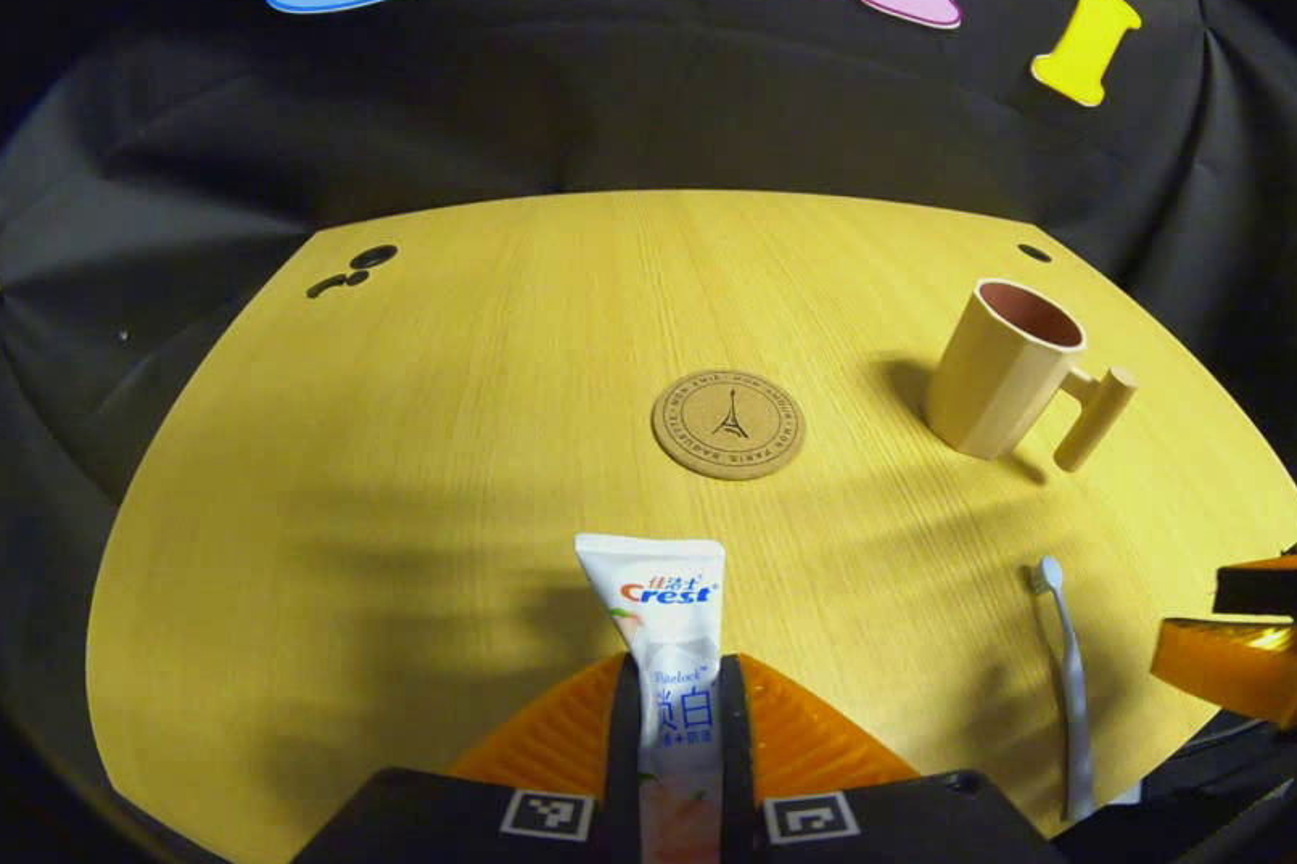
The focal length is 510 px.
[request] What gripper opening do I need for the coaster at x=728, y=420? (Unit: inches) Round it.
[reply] approx. 4 inches
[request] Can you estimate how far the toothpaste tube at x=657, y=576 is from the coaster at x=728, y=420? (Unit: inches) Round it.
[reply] approx. 7 inches
